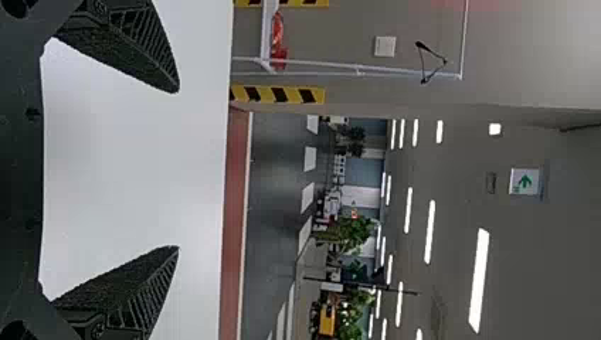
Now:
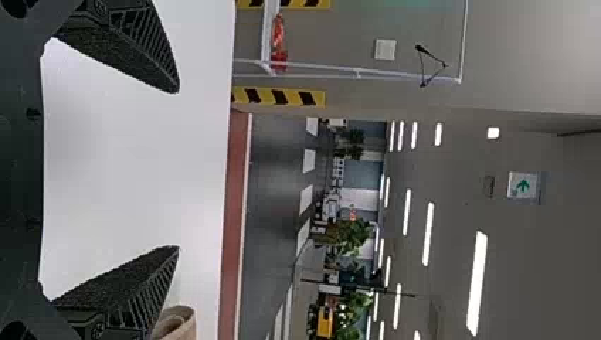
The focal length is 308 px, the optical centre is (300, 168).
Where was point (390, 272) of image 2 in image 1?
[392, 270]
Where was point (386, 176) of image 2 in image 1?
[387, 173]
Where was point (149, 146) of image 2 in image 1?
[146, 146]
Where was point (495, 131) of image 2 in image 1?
[497, 127]
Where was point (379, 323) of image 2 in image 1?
[381, 321]
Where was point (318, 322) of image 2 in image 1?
[320, 320]
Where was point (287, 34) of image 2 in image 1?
[286, 32]
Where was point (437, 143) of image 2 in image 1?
[438, 140]
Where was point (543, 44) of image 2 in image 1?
[545, 39]
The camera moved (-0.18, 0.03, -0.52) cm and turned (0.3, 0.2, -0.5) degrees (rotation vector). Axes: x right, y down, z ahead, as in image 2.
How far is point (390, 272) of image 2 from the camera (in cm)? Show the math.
Same point in image 1: (392, 270)
Lens distortion: small
With the camera's turn undone = (392, 270) rotated by (-0.3, -0.2, 0.5) degrees = (390, 272)
Parallax in x = 390 - 390 = 0 px, too small to triangulate
Depth by eye ≈ 981.9 cm
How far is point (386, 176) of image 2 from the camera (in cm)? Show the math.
Same point in image 1: (387, 173)
Lens distortion: small
With the camera's turn undone = (387, 173) rotated by (-0.3, -0.2, 0.5) degrees = (386, 175)
Parallax in y = 175 - 176 = -1 px, too small to triangulate
Depth by eye ≈ 1138.5 cm
